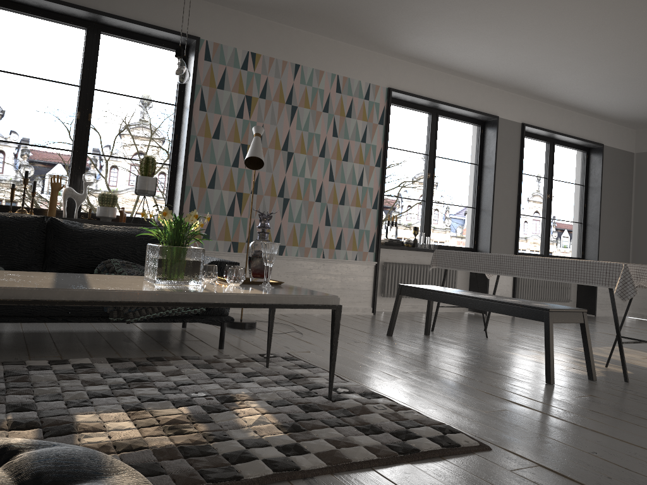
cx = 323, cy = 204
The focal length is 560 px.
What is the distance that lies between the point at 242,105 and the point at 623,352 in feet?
12.8

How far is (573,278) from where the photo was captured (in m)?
4.06

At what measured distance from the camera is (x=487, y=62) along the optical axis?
6.49 m

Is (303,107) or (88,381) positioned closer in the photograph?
(88,381)

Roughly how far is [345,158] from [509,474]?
4.51 meters

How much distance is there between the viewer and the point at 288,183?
5.84 m

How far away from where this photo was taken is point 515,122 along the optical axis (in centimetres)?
763

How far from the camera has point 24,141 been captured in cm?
3198

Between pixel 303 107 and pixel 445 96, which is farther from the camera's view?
pixel 445 96

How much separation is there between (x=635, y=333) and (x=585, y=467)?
209 inches

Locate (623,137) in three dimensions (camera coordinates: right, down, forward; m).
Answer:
(4.77, -1.07, 8.89)

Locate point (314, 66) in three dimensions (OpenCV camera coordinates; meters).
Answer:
(-0.09, -1.49, 6.03)

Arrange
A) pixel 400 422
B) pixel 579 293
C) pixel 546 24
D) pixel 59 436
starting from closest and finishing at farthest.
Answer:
pixel 59 436 < pixel 400 422 < pixel 546 24 < pixel 579 293

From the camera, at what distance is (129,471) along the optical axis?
3.12 feet

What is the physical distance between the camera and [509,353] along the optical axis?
14.6 ft

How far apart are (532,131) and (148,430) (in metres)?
7.15

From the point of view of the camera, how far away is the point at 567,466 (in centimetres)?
207

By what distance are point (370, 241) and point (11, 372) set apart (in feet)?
13.9

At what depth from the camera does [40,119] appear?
32.4 m

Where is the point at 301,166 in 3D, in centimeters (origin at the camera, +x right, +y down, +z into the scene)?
(-23, -40, 592)

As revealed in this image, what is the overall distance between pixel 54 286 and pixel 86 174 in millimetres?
34260

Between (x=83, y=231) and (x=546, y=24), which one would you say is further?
(x=546, y=24)

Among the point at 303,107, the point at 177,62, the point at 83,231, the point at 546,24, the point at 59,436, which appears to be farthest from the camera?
the point at 303,107
